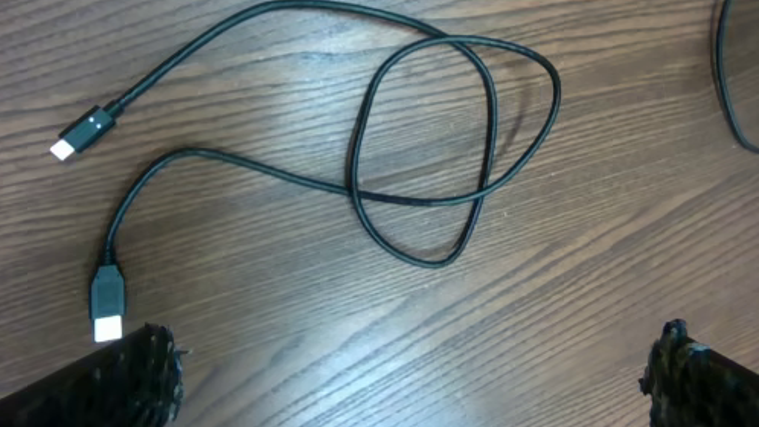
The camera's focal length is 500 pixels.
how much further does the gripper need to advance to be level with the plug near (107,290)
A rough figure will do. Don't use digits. Five inches
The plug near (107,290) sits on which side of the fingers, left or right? Left
